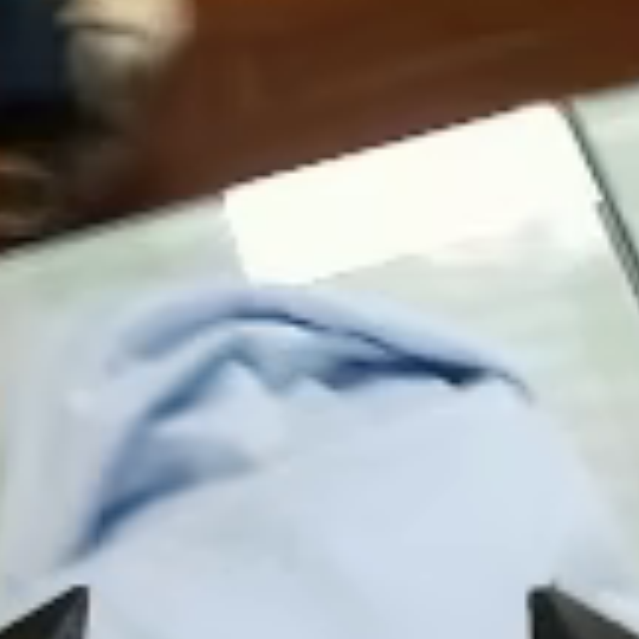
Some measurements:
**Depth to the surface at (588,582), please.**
15.7 inches

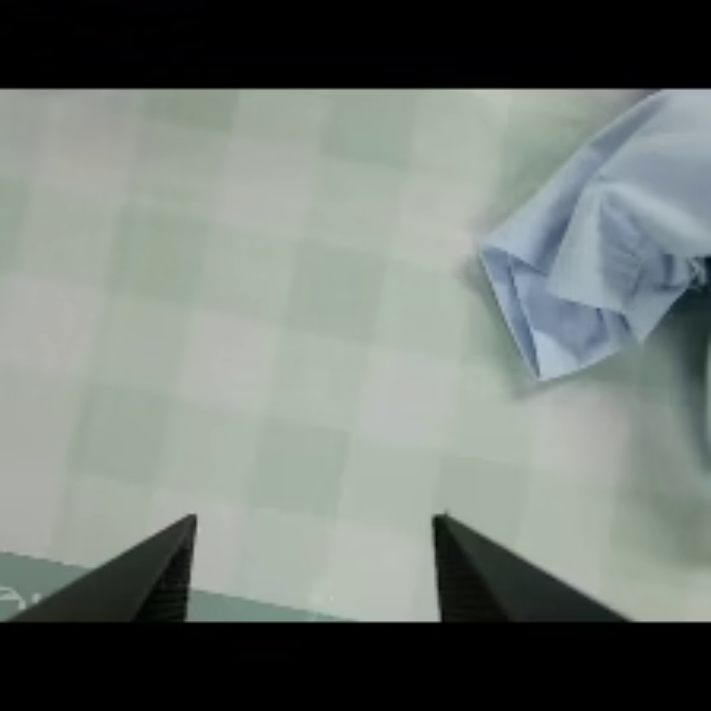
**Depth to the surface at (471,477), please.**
12.7 inches

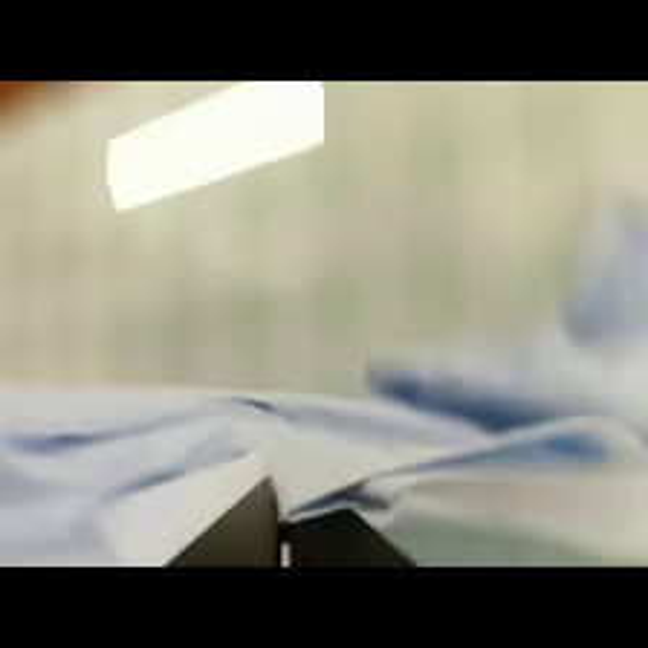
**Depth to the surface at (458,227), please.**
16.3 inches

